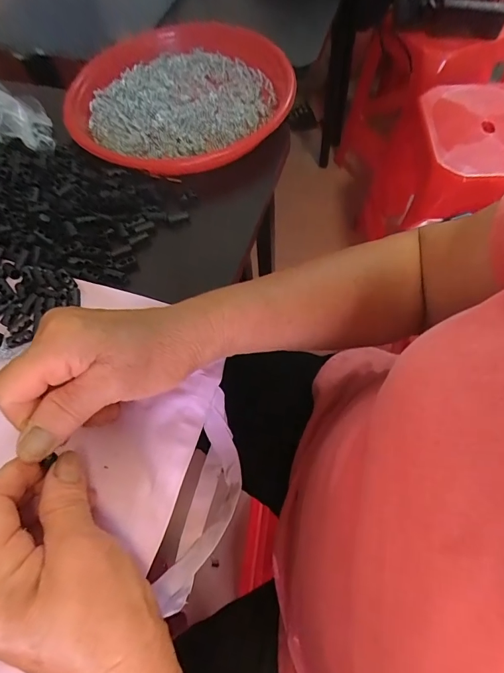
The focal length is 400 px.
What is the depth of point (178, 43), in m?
0.400
